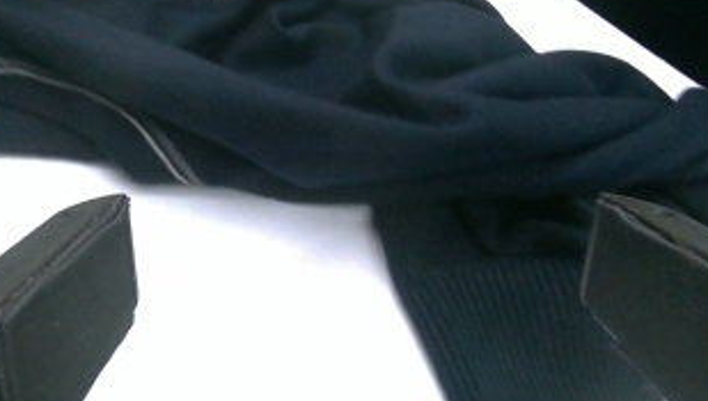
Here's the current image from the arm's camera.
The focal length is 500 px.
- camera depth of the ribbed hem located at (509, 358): 199 millimeters
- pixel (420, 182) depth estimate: 215 millimeters
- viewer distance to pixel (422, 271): 211 millimeters
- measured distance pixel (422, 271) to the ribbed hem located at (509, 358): 46 millimeters
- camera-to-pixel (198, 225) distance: 195 millimeters
